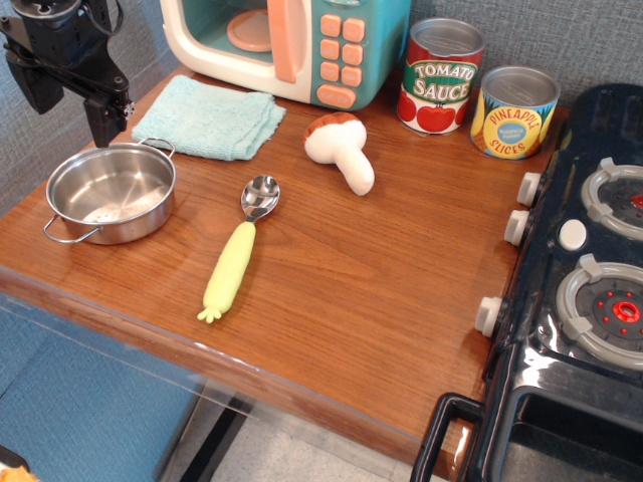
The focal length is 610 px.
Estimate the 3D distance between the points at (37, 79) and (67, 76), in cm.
3.3
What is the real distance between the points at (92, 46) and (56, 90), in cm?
7.2
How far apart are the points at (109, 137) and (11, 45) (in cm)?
8.8
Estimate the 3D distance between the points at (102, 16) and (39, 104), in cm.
9.3
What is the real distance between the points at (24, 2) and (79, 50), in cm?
4.5
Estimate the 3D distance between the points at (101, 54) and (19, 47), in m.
0.058
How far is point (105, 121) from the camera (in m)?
0.412
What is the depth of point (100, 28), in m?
0.400
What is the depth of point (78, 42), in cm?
38.7
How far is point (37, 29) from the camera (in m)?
0.372
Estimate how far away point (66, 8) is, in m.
0.357
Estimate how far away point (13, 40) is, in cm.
40.2
